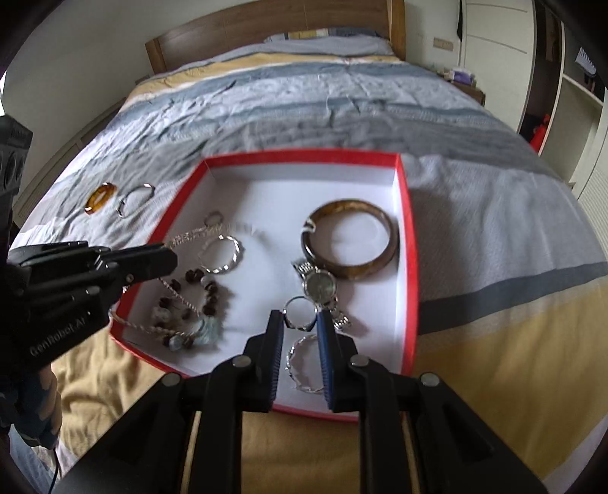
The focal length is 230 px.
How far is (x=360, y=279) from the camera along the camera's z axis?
0.164 metres

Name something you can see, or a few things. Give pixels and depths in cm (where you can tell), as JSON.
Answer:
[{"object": "small silver ring", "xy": [298, 310]}, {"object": "brown bangle", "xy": [352, 238]}, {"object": "silver wristwatch", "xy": [321, 287], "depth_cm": 15.9}, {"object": "amber ring", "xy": [100, 198]}, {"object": "twisted silver bracelet", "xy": [300, 367]}, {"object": "striped bedspread", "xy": [342, 95], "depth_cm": 41.8}]

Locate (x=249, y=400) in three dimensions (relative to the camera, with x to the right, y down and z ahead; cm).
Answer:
(-1.7, 4.8, 6.6)

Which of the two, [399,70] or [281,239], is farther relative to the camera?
[399,70]

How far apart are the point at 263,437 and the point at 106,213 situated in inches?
14.93

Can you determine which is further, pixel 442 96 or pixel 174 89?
pixel 174 89

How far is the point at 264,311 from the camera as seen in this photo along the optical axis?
163 mm

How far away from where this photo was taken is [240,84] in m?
0.632

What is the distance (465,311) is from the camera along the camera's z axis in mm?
135

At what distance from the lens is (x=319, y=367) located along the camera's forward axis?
0.137 m

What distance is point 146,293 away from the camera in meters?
0.166

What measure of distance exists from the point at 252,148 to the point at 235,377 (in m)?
0.306

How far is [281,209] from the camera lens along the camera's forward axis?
0.215 meters

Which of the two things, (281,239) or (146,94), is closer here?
(281,239)

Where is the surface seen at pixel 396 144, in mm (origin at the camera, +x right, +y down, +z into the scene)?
(127, -147, 265)

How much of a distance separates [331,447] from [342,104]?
496 millimetres

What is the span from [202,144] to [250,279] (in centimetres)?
29.8

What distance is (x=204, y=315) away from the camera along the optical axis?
165mm
